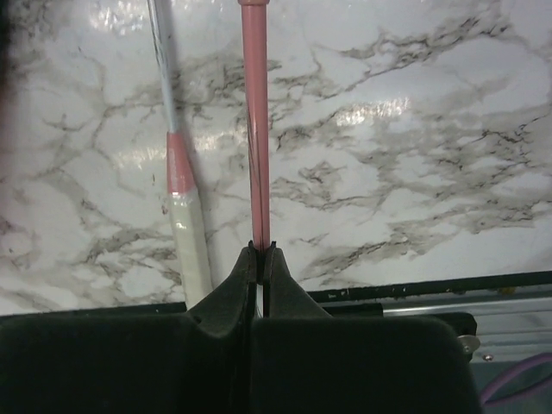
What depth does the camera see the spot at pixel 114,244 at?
315 millimeters.
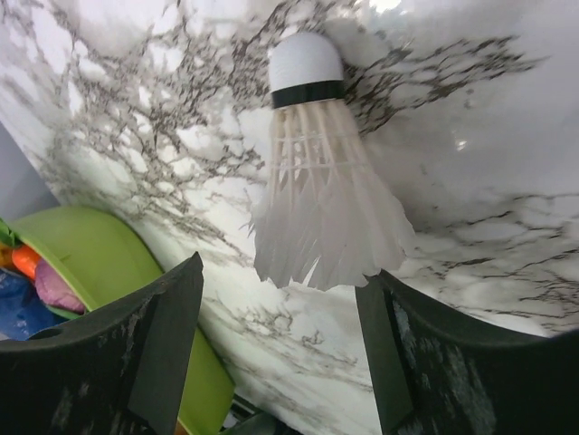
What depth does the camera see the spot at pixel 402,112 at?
128 millimeters.
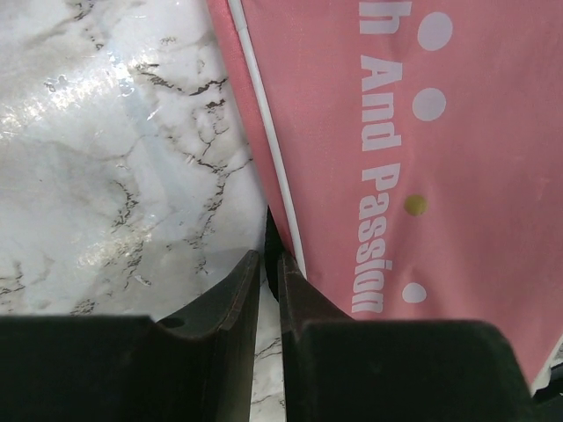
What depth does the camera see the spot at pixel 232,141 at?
133 millimeters.
